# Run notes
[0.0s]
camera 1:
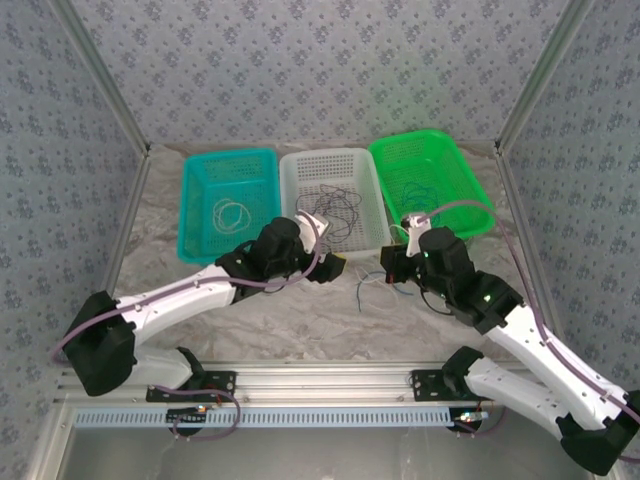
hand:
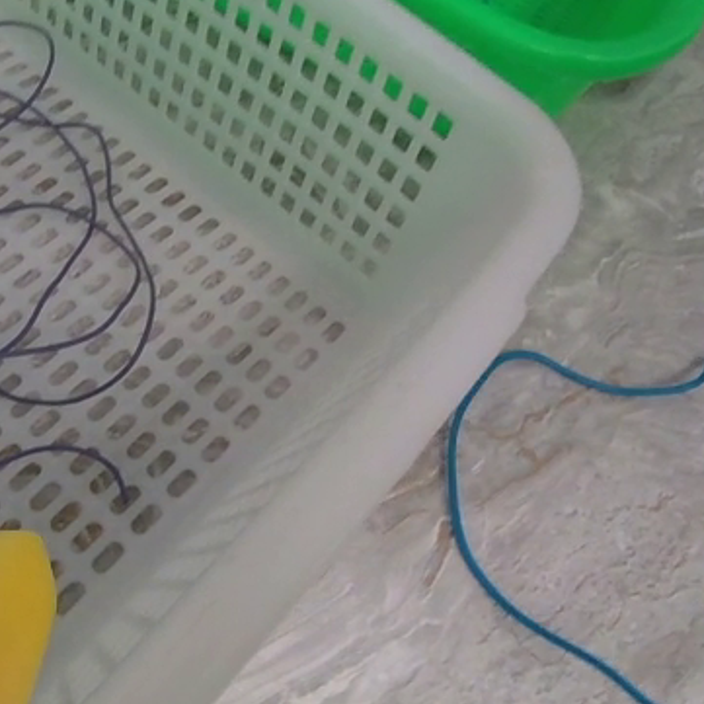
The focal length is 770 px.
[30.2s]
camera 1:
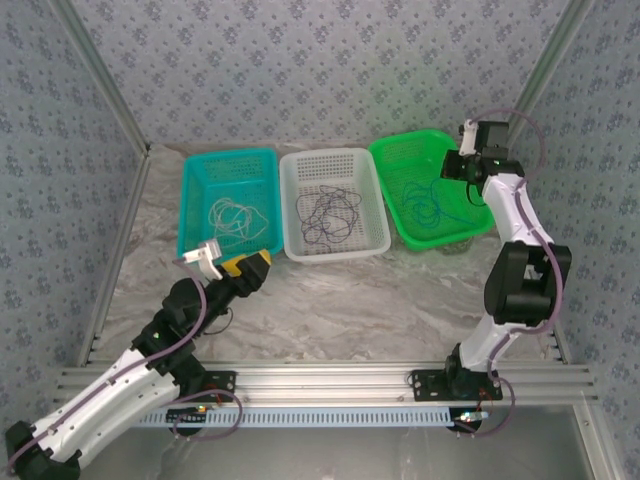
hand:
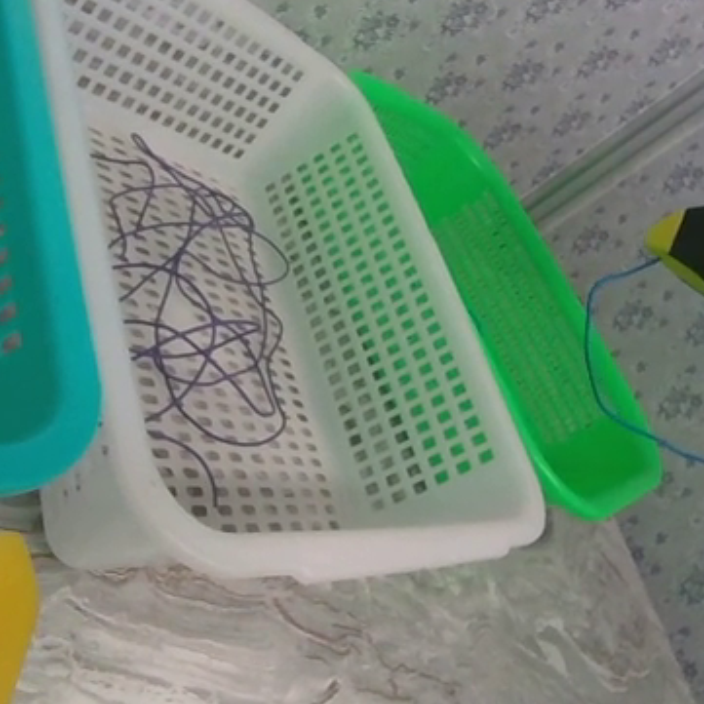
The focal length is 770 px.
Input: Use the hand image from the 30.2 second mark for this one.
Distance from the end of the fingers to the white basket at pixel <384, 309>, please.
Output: ~38.6 centimeters
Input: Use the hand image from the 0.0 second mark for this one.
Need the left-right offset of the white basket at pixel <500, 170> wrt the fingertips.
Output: right 3.6 centimeters
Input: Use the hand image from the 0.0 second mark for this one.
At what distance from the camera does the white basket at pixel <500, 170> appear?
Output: ~23.2 centimeters
